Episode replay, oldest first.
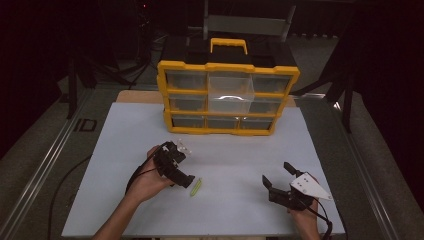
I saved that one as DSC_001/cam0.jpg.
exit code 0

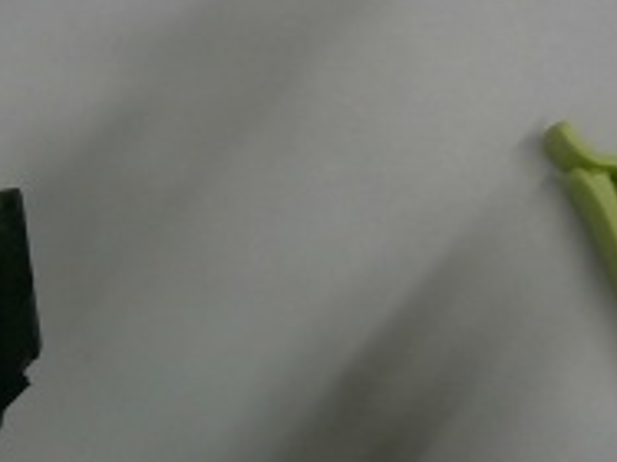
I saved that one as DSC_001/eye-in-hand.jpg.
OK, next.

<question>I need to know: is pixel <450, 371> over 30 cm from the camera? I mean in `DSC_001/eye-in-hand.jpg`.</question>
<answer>nope</answer>
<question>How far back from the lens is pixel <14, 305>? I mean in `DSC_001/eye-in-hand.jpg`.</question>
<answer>roughly 8.5 cm</answer>
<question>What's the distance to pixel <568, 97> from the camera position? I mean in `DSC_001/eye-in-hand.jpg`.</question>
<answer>roughly 16.2 cm</answer>
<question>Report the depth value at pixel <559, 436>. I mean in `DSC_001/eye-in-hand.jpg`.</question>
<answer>roughly 15.1 cm</answer>
